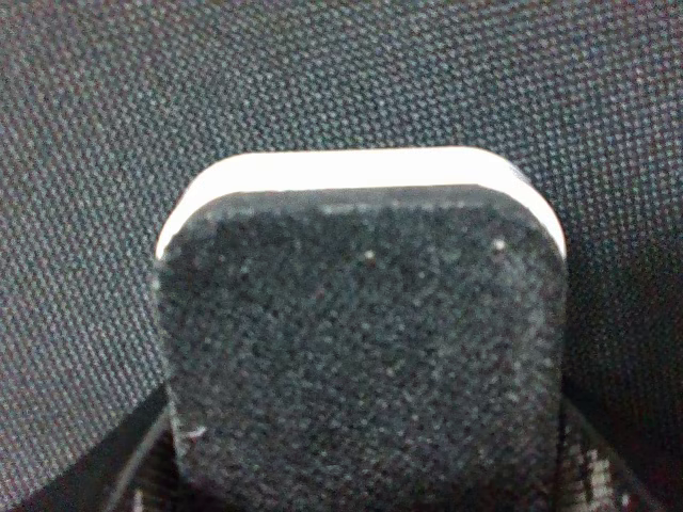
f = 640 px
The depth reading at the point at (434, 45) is 0.117 metres.
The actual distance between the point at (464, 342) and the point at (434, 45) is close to 0.058 metres.
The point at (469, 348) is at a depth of 0.087 metres.
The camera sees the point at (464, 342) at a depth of 0.087 metres.
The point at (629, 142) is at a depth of 0.121 metres.
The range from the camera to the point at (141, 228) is 0.127 metres.
